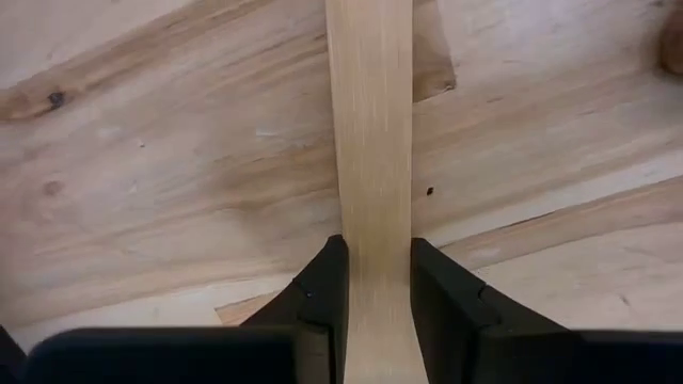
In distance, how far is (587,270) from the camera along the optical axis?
0.100 metres

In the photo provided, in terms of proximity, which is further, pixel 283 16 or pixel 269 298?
pixel 269 298

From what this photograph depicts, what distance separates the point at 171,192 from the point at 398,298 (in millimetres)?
75

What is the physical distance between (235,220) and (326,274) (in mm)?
40

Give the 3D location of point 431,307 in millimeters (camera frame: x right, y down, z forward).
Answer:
(18, 24, 72)

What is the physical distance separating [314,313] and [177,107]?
0.065 meters

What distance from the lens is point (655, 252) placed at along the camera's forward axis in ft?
0.319

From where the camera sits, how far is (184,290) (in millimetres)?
113

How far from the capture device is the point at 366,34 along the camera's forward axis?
0.080 meters

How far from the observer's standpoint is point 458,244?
0.329 feet

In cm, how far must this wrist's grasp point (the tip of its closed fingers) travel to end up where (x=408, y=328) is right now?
2.6

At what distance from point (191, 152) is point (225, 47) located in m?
0.029

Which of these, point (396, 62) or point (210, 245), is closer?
point (396, 62)

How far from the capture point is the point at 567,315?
0.350 ft

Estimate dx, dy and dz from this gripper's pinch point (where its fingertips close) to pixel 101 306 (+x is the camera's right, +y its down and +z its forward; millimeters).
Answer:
(-93, 19, 8)

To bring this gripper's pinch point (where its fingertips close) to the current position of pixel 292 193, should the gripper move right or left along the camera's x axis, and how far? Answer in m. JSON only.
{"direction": "left", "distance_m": 0.024}

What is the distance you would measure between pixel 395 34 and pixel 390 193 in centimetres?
4.0

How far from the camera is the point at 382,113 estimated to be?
87mm

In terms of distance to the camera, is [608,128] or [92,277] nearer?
[608,128]

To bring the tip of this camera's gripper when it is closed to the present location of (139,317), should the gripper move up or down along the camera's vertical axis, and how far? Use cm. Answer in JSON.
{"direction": "down", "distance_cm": 2.3}

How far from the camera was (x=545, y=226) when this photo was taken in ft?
0.316

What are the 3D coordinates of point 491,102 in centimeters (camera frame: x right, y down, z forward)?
(3.6, -2.3, 8.5)

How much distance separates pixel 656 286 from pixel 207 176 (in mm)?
135

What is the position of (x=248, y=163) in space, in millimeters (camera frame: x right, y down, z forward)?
(-26, -9, 95)

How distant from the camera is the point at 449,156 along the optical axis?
0.296ft
